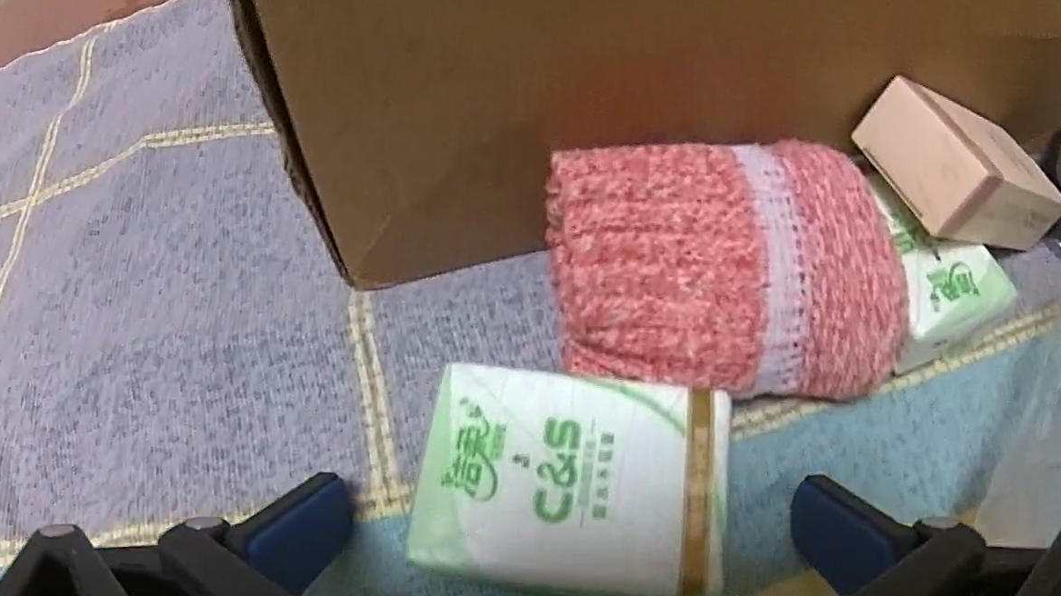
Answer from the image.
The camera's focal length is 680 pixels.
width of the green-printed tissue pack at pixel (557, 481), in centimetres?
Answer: It's about 6 centimetres across.
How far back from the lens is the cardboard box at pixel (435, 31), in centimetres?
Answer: It's 12 centimetres away.
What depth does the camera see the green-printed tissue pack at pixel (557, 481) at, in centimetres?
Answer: That's 13 centimetres.
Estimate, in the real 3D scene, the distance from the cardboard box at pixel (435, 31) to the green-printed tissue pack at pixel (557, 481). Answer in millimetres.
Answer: Estimated: 92 millimetres.
